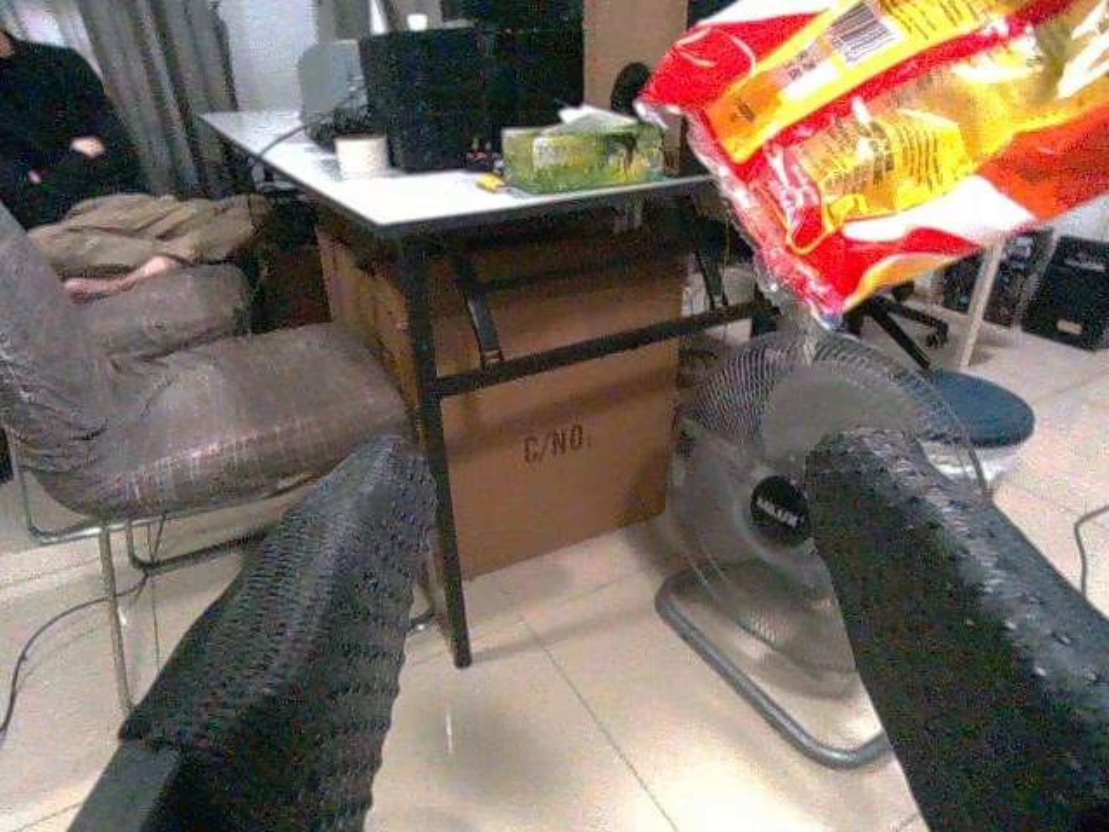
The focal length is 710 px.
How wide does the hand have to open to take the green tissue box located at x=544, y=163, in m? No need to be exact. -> Roughly 0.07 m.
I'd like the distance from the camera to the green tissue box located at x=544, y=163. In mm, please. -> Roughly 872 mm.
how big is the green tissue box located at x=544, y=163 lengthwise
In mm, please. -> Roughly 206 mm.
